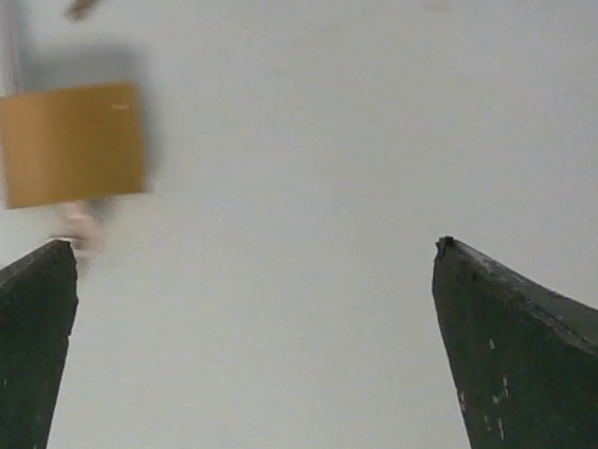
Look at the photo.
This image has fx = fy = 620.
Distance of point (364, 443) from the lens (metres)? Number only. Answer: 0.267
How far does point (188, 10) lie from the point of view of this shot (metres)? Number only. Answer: 0.245
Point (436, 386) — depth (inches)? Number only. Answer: 10.5
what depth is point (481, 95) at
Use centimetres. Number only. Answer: 25.8
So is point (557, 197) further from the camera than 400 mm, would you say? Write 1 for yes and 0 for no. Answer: 0
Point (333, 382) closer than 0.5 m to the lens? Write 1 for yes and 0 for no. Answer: 1
